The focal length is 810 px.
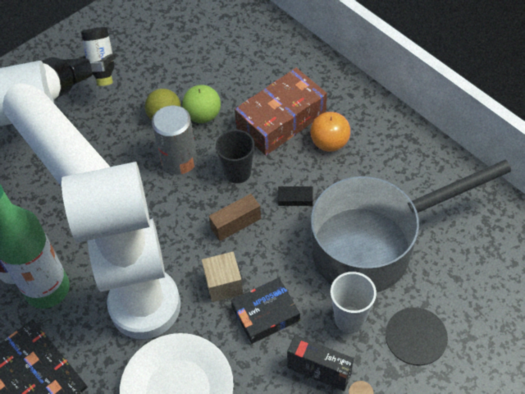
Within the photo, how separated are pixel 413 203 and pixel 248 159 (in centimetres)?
29.1

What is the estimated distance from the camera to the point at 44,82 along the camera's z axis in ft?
4.082

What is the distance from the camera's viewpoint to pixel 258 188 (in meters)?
1.435

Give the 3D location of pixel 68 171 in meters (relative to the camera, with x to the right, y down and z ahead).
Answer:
(-0.253, -0.034, 1.054)

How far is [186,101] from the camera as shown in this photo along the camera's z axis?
1479 mm

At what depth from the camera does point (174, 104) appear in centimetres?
147.9

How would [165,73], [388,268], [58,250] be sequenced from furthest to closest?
[165,73]
[58,250]
[388,268]

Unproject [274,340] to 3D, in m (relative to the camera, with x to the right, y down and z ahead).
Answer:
(0.019, 0.226, 1.276)

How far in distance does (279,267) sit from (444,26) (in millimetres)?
1666

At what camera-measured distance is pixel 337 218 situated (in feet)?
4.559

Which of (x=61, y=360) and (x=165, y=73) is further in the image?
(x=165, y=73)

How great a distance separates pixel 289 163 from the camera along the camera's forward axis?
146.2 centimetres

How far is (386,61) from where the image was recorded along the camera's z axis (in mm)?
1495

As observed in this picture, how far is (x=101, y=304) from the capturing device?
1321mm

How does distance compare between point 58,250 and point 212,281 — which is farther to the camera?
point 58,250

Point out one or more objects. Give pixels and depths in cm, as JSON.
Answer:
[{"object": "bottle", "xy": [98, 52], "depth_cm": 144.7}, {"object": "cube", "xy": [222, 277], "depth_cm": 128.1}]

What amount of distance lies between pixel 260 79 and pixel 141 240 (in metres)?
0.571

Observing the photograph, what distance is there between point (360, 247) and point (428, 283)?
0.126 m
